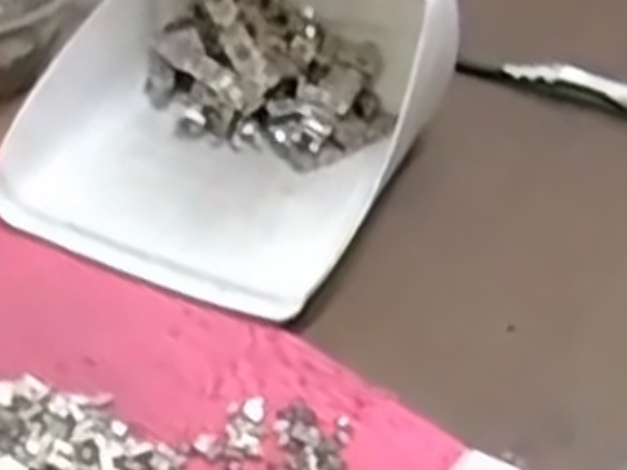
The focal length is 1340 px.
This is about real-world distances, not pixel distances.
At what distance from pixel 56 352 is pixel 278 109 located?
6.40 inches

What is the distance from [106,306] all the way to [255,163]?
0.351 feet

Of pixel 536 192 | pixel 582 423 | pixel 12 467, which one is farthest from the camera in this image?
pixel 536 192

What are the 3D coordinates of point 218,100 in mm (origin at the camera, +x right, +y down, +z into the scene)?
(-42, -60, 595)

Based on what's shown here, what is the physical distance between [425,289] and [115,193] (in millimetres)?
137

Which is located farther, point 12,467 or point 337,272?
point 337,272

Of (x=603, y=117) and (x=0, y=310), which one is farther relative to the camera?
(x=603, y=117)

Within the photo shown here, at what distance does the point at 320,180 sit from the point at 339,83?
6.0 centimetres

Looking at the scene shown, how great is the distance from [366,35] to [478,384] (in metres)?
0.19

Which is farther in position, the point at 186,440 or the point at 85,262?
the point at 85,262

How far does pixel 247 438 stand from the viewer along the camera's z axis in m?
0.47

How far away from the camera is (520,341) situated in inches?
20.94

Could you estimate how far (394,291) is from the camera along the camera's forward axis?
0.54m

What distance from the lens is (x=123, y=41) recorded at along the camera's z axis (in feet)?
1.99

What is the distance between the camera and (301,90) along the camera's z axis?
1.971ft

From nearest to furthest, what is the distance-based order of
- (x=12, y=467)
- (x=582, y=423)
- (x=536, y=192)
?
(x=12, y=467) → (x=582, y=423) → (x=536, y=192)

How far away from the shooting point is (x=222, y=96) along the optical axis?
1.953ft

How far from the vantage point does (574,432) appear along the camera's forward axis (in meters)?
0.50

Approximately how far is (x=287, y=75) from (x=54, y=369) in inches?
7.27

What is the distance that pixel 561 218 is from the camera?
1.918 feet

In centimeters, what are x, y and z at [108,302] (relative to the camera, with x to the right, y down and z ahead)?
(-8.0, 2.6, 51.6)

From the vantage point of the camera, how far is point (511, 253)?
0.57 m

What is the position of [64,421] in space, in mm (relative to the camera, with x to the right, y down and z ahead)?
(-87, 65, 465)
